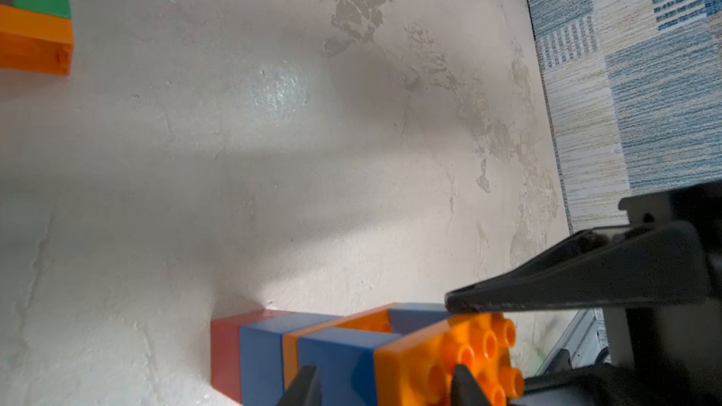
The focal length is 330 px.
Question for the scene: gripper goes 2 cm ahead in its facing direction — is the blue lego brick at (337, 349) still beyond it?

nope

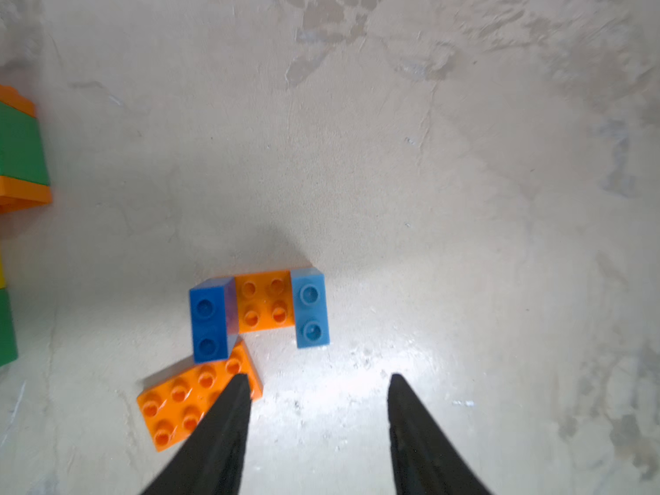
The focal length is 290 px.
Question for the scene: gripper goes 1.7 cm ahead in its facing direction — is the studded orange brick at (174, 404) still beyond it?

yep

